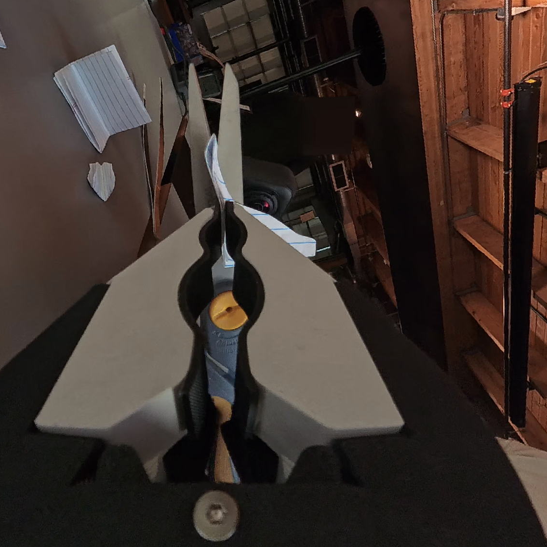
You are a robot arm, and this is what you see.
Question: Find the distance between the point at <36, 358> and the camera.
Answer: Its depth is about 73 mm.

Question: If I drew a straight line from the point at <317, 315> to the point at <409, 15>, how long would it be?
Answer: roughly 4723 mm

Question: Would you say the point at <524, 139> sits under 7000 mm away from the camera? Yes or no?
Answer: Yes.

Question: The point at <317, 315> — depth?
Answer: About 89 mm.

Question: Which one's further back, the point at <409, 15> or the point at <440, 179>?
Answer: My answer is the point at <440, 179>.

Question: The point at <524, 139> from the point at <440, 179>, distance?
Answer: Close to 1816 mm.

